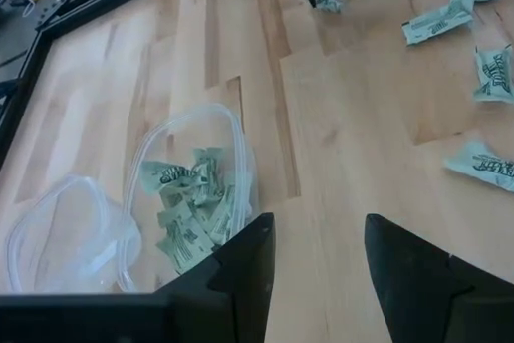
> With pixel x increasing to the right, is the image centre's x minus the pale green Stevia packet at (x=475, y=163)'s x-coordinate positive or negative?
negative
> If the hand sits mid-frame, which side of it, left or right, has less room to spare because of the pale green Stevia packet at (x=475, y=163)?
right
